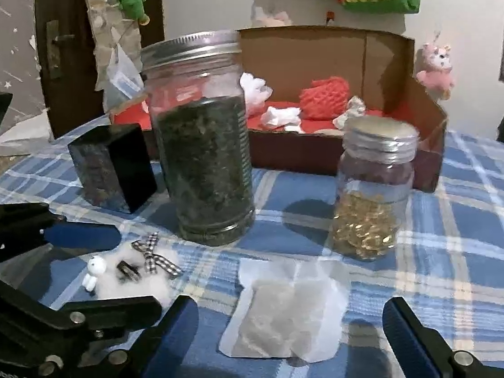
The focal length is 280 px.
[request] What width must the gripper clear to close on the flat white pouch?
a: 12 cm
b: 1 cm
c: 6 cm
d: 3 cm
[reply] c
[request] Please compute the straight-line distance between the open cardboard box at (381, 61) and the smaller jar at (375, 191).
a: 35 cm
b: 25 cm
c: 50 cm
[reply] a
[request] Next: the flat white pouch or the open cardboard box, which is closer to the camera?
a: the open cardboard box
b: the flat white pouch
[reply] b
